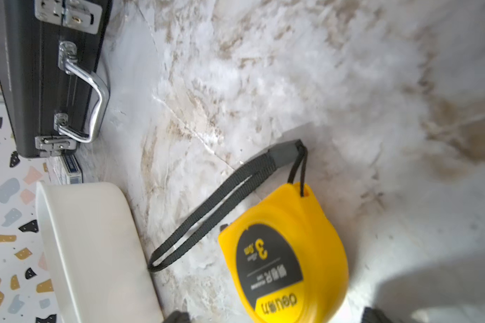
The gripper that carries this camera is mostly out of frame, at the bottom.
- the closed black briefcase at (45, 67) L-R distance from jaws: left 22.3 cm
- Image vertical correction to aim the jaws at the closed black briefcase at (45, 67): up
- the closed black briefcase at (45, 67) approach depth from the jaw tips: 18.7 cm
